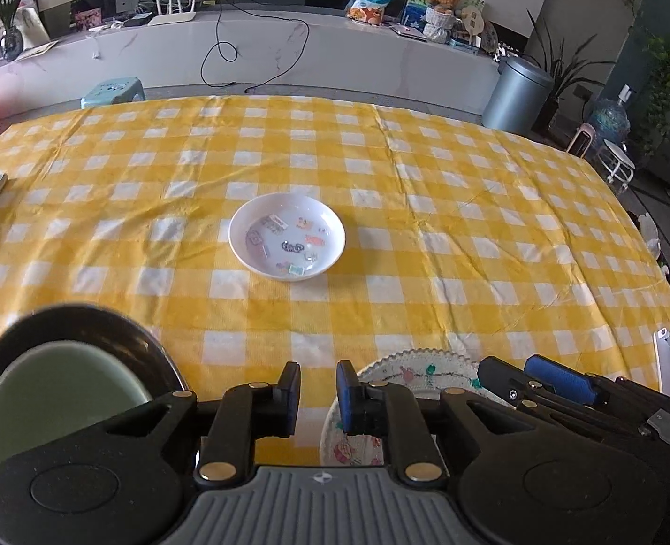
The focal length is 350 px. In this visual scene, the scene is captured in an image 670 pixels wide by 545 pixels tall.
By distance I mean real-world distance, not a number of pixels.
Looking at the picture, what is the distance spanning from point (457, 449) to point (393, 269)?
23.6 cm

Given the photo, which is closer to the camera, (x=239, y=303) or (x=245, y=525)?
(x=245, y=525)

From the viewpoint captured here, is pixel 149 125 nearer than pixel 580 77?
Yes

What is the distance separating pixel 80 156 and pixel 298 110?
0.301 m

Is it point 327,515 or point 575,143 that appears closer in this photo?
point 327,515

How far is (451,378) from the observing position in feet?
0.778

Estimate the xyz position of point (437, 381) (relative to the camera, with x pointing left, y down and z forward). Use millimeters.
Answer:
(-74, 77, 235)

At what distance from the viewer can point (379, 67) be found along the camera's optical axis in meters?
1.349

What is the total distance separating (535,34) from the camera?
1.374 metres

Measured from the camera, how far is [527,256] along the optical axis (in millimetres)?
355

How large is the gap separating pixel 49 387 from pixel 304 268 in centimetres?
20.7

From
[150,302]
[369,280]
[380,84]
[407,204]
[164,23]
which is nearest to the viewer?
[150,302]

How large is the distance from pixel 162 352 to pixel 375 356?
0.533 ft

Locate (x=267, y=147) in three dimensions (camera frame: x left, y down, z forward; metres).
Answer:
(0.077, -0.146, 0.385)

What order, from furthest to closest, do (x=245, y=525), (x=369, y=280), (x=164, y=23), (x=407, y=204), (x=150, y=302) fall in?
(x=164, y=23)
(x=407, y=204)
(x=369, y=280)
(x=150, y=302)
(x=245, y=525)

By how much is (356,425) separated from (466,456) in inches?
1.59

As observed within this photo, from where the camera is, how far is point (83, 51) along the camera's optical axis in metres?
0.994

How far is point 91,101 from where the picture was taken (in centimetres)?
89.3

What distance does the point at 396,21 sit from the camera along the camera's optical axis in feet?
4.489

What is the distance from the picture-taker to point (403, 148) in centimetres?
43.2

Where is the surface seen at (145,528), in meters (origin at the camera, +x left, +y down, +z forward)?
(0.030, 0.040, 0.038)

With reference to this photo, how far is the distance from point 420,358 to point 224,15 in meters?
1.527

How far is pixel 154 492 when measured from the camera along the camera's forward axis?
47 mm
